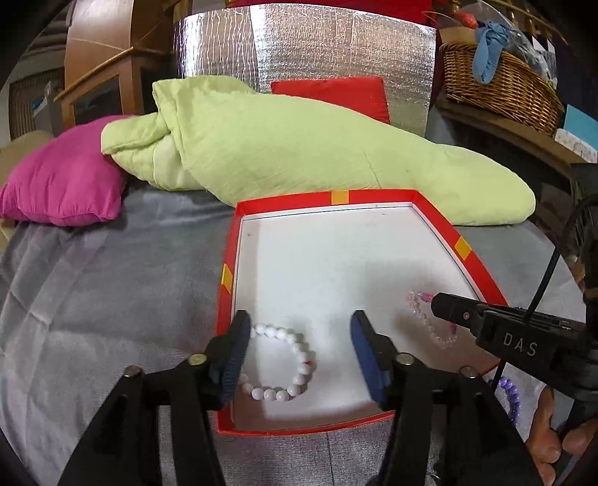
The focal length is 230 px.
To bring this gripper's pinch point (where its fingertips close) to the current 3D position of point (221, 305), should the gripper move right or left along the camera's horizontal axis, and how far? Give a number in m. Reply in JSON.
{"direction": "left", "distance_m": 0.065}

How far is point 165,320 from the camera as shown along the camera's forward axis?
0.193 m

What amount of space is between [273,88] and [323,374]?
0.864 meters

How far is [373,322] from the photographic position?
0.617 feet

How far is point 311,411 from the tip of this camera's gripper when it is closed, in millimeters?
78

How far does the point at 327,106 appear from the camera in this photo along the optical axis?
0.962 feet

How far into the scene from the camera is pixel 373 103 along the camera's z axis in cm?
64.7

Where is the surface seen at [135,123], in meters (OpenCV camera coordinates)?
(-0.273, -0.223, 0.261)

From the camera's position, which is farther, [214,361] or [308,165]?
[308,165]

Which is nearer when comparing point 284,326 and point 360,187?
point 284,326

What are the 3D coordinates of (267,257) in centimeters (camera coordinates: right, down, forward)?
(-3.5, 0.1, 25.3)

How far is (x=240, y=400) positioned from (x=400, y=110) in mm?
974

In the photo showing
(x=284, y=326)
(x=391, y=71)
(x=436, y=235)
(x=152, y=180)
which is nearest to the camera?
(x=284, y=326)

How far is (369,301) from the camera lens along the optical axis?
20.4 cm

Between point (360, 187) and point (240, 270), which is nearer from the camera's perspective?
point (240, 270)

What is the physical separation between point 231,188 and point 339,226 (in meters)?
0.152

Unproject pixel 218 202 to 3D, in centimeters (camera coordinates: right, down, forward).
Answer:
(-12.8, -8.7, 34.4)

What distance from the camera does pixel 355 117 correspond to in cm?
29.0

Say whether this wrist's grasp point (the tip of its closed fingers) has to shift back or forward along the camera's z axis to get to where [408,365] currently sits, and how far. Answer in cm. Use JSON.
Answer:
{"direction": "back", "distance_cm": 6.3}

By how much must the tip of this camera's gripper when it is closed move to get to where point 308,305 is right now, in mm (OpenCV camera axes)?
(9, 10, 75)

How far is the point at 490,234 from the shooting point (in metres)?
0.309

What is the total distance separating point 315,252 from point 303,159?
12.4 centimetres

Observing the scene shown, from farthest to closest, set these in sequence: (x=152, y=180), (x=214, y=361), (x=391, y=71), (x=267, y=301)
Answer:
(x=391, y=71) → (x=152, y=180) → (x=267, y=301) → (x=214, y=361)

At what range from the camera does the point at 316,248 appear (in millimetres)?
260

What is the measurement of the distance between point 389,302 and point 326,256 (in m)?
0.086

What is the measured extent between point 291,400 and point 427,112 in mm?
1013

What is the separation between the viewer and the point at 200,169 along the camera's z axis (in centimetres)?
26.4
